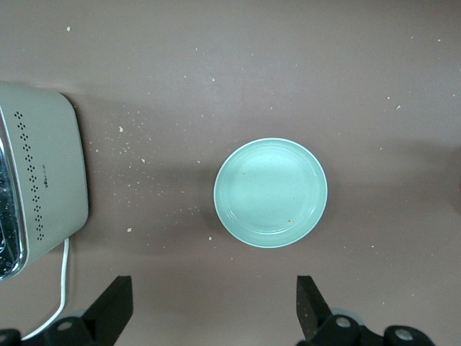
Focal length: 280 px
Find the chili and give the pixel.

I can't find the chili in this picture.

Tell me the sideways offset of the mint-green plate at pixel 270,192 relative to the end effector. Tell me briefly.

It comes to 7.7 centimeters to the right.

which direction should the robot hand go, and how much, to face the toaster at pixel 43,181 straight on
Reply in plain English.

24.3 centimeters to the left and 3.7 centimeters up to line up with the toaster at pixel 43,181.

